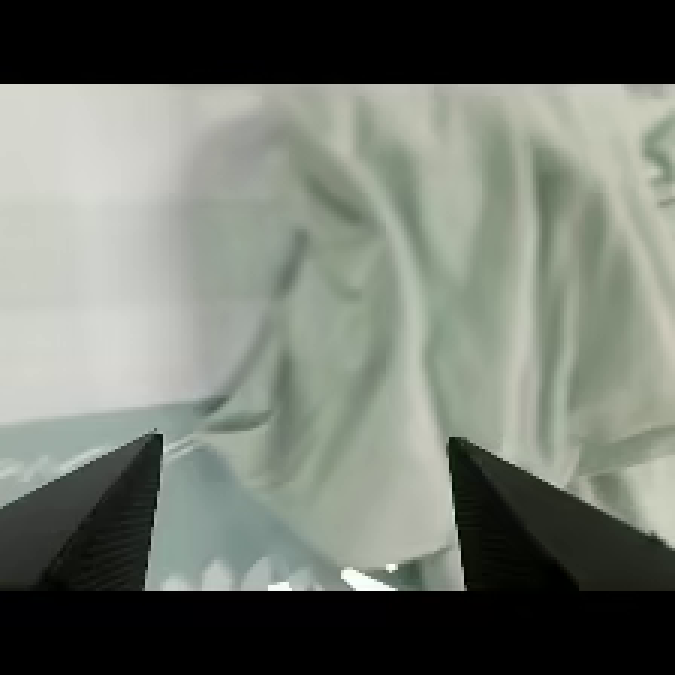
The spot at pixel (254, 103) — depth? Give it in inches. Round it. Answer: 11 in from the camera.
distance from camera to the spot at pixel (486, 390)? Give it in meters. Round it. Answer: The depth is 0.35 m.
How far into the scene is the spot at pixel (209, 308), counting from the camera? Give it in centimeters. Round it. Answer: Close to 28 cm.
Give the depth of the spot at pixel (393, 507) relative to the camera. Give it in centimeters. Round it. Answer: Estimated at 34 cm.
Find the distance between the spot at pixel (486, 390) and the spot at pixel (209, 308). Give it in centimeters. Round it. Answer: That's roughly 15 cm.
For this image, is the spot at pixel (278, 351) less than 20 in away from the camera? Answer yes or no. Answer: yes
